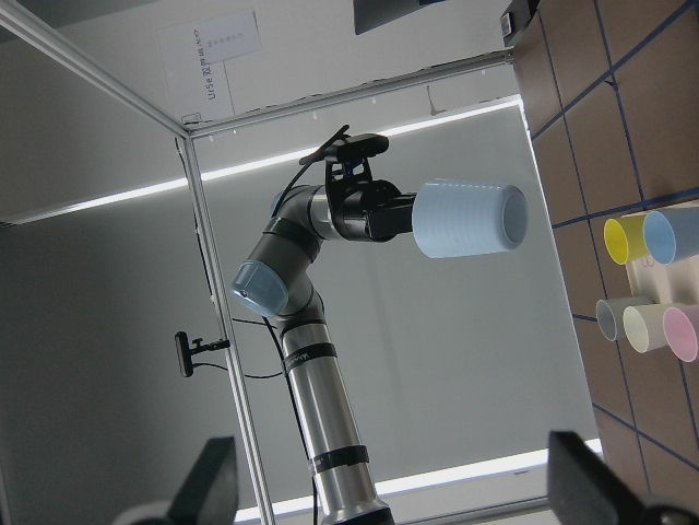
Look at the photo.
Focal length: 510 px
The point at <34, 161> and the point at <235, 493>: which of them is farther from the lens? -> The point at <34, 161>
Can you measure the point at <507, 372> to the point at <235, 493>? No need to be exact. -> 2.5m
Please give distance of the point at <71, 187> from the point at <202, 83>. No need to be exact. -> 0.9m
Depth of the point at <202, 83> from the viewer? No need to be exact. -> 2.7m
From where this photo was taken, how far away is the point at <71, 187>? No need to be exact. -> 2.6m
Camera-to-point at <448, 150> range? No need to be exact. -> 2.5m
Determine whether the point at <294, 20> is positioned at a distance of less than 5.2m from the camera. -> Yes
